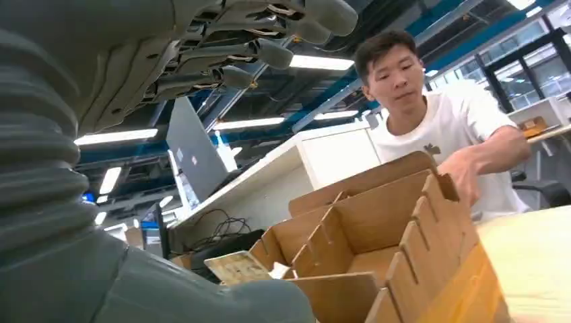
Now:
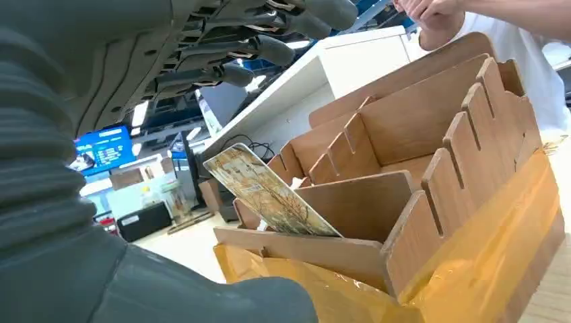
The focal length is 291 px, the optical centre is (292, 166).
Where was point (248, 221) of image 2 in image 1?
hidden
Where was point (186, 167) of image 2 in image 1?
[155, 240]
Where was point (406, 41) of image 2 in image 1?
[370, 134]
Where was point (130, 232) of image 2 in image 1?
hidden
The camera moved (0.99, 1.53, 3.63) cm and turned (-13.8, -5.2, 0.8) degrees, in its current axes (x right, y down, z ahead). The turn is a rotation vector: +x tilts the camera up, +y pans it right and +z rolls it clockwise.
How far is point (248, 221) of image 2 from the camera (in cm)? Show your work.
Same point in image 1: hidden, so can't triangulate
Depth: about 26.8 cm
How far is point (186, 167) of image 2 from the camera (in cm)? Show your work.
Same point in image 1: (155, 240)
Lens distortion: small
Corrected for the turn = (155, 240) rotated by (13.8, 5.2, -0.8) degrees = (190, 169)
Parallax in x = 190 - 186 = 4 px, too small to triangulate
Depth: about 121.9 cm
